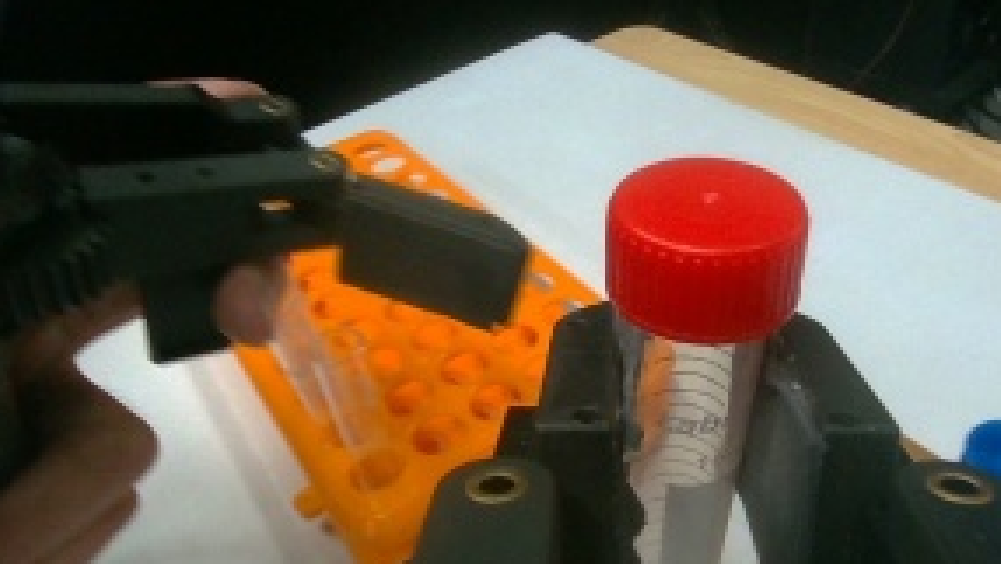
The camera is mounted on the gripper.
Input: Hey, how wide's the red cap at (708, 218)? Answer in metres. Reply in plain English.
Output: Measured across, the red cap at (708, 218) comes to 0.017 m.
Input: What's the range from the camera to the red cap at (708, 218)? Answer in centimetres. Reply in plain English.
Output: In this image, the depth of the red cap at (708, 218) is roughly 6.7 cm.
